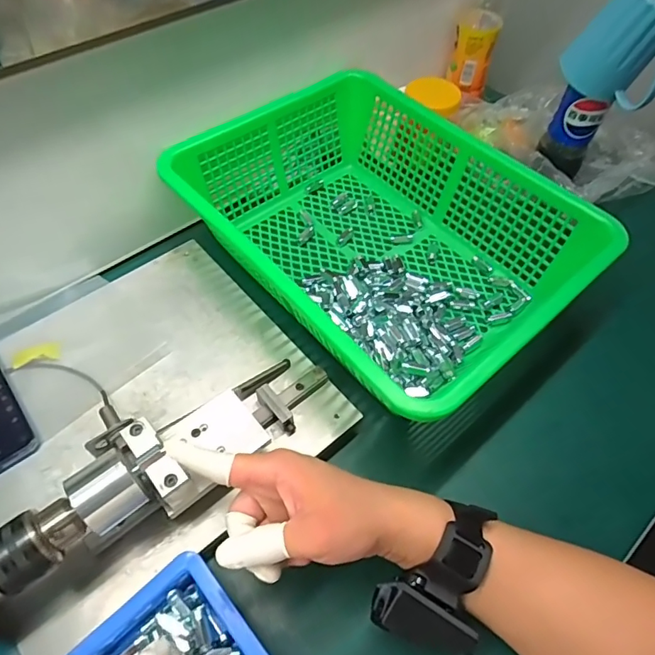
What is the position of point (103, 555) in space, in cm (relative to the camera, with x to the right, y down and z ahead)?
(-17.2, 17.5, 36.9)

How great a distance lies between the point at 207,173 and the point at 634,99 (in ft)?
1.631

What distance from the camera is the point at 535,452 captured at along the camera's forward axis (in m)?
0.530

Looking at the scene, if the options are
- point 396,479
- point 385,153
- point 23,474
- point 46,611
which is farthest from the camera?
point 385,153

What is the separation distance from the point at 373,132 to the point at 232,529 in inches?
20.23

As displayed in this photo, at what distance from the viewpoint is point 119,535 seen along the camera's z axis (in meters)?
0.367

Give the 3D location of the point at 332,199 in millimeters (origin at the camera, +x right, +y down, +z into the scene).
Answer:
(7, -171, 642)

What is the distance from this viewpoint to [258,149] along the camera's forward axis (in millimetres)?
580

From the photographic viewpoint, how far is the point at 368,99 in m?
0.619

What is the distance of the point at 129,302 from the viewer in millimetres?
509

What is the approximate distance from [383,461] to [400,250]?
261mm

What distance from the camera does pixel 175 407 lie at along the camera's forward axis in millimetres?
437

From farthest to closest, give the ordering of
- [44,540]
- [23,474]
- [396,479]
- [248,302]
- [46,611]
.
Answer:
[248,302]
[396,479]
[23,474]
[46,611]
[44,540]

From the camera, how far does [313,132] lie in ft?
2.042

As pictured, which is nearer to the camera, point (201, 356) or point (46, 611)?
point (46, 611)

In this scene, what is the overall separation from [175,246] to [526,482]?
0.471 m

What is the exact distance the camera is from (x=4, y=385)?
1.430 feet

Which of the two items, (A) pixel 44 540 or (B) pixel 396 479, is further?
(B) pixel 396 479

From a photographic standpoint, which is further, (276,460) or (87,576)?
(87,576)

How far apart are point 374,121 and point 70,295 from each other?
42.6cm

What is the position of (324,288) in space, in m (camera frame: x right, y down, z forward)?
(-0.004, -0.042, 0.524)

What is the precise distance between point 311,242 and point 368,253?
0.073 m

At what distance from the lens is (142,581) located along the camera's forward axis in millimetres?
359
